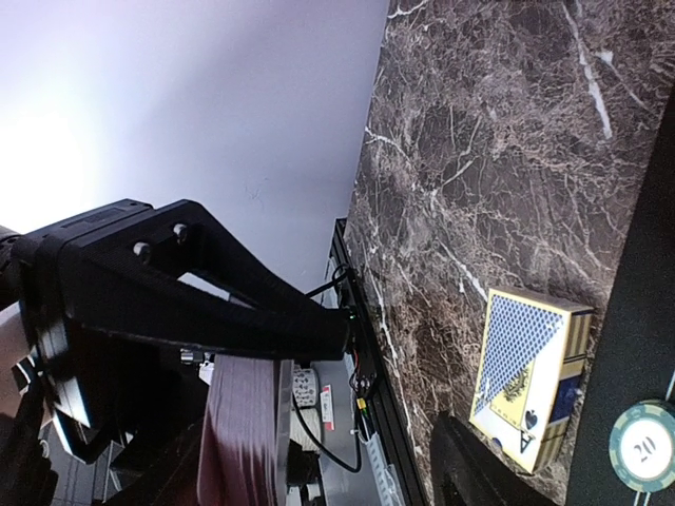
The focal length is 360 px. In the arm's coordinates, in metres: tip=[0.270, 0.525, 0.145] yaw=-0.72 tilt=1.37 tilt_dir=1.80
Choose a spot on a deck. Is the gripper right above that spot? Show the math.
Deck: pixel (244, 432)
Spot straight below the gripper: (328, 436)
Offset right in the picture ≈ 0.020 m, after correcting for the viewing angle (in raw pixels, the point is left of the landing spot)
Offset up in the picture ≈ 0.009 m
Picture right, in the arm's axes = (cos(yaw), sin(yaw)) = (cos(-0.72), sin(-0.72)) = (0.752, -0.659)
Picture up, in the arm's axes = (-sin(yaw), cos(yaw)) = (0.659, 0.752)
Move = offset right × picture right + offset up × picture up = 0.020 × (0.752, -0.659) + 0.009 × (0.659, 0.752) = (0.021, -0.006) m
Target = tip + move = (0.270, 0.525) + (0.021, -0.006) = (0.291, 0.519) m
Distance to move = √(0.021² + (-0.006)²) = 0.022 m
Lined up (within 0.02 m)? 0.022 ≥ 0.02, so no
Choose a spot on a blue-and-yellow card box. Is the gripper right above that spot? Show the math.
Blue-and-yellow card box: pixel (527, 373)
Spot straight below the gripper: (328, 436)
Offset right in the picture ≈ -0.041 m, after correcting for the viewing angle (in raw pixels, the point is right of the landing spot)
Offset up in the picture ≈ 0.000 m
Picture right, in the arm's axes = (cos(yaw), sin(yaw)) = (cos(-0.72), sin(-0.72)) = (0.752, -0.659)
Picture up, in the arm's axes = (-sin(yaw), cos(yaw)) = (0.659, 0.752)
Move = offset right × picture right + offset up × picture up = -0.041 × (0.752, -0.659) + 0.000 × (0.659, 0.752) = (-0.031, 0.027) m
Target = tip + move = (0.270, 0.525) + (-0.031, 0.027) = (0.239, 0.552) m
Distance to move = √((-0.031)² + 0.027²) = 0.041 m
Lined up (within 0.02 m)? 0.041 ≥ 0.02, so no
